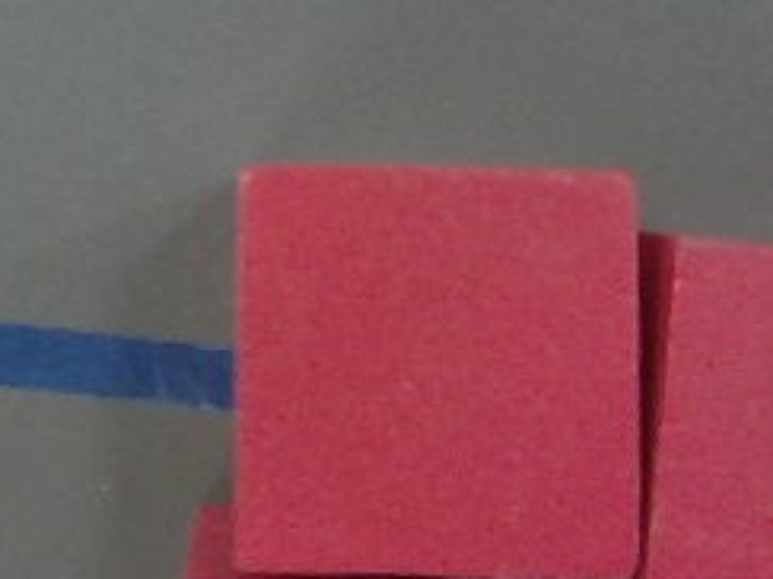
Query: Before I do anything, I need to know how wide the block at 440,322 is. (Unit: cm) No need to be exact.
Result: 5 centimetres
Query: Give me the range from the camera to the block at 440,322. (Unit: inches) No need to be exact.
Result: 7 inches
